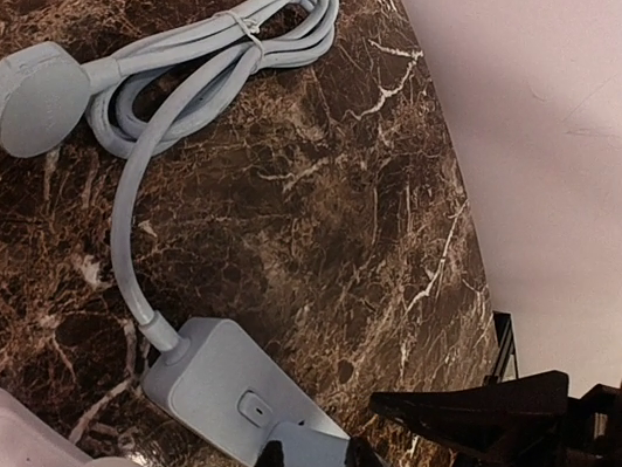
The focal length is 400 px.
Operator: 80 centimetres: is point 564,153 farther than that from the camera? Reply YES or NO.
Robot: NO
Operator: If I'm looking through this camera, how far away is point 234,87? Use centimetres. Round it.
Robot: about 17 centimetres
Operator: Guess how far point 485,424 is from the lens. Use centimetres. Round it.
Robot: about 13 centimetres
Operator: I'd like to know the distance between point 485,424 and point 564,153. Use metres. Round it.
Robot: about 0.42 metres
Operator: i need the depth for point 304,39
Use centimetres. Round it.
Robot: about 22 centimetres
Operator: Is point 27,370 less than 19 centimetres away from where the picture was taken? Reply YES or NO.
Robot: YES
